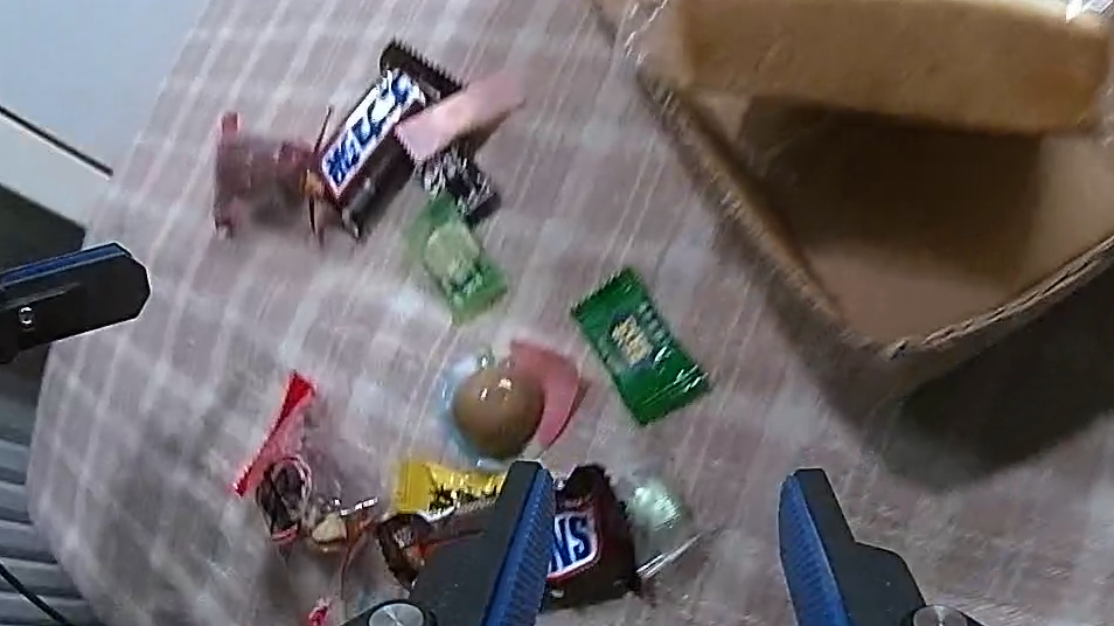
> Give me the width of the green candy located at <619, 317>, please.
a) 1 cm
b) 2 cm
b)
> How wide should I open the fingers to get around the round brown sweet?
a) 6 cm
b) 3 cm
b)
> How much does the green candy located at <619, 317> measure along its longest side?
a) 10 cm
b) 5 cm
b)
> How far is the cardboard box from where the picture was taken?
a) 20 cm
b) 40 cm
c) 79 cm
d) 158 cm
a)
